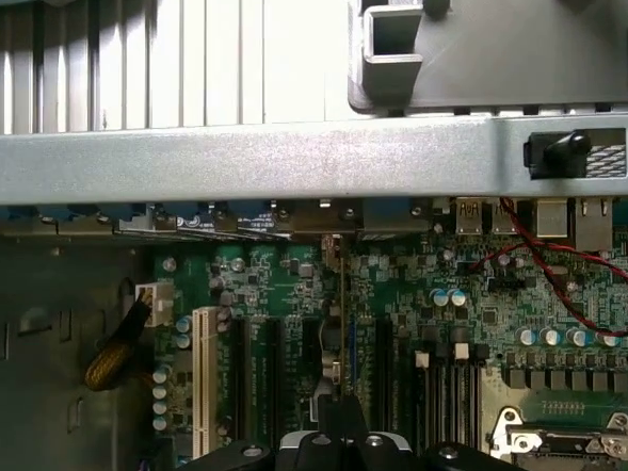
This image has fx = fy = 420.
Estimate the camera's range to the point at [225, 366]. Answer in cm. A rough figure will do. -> 24 cm
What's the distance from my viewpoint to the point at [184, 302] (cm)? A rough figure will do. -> 25 cm
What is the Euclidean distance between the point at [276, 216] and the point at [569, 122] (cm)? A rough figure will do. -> 8 cm
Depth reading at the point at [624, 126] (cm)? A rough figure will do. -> 9 cm
